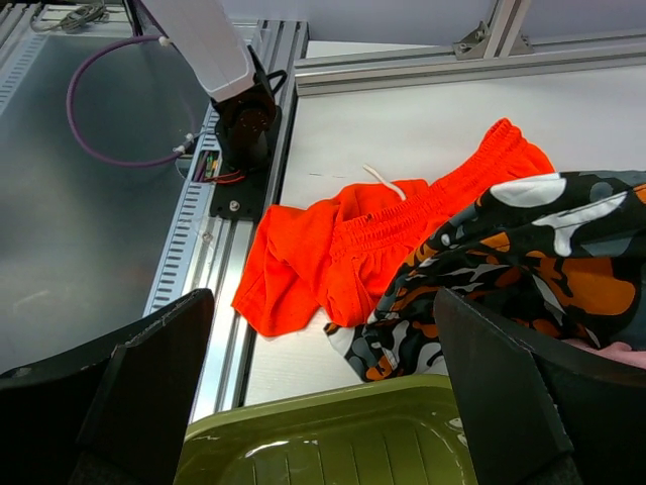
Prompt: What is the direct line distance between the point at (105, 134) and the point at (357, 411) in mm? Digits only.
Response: 542

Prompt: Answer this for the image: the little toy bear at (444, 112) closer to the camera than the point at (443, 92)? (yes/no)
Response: no little toy bear in this image

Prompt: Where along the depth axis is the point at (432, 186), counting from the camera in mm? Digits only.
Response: 475

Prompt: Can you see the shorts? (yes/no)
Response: yes

